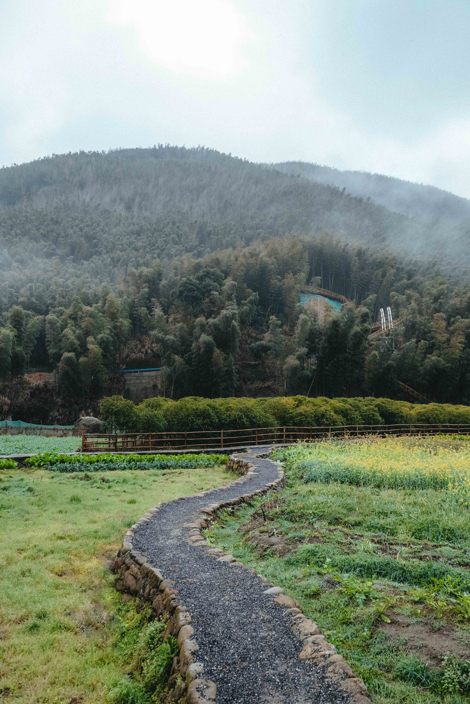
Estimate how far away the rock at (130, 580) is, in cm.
507.8
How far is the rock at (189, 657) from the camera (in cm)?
320.1
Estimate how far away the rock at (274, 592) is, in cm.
413.7
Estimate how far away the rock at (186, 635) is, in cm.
346.5
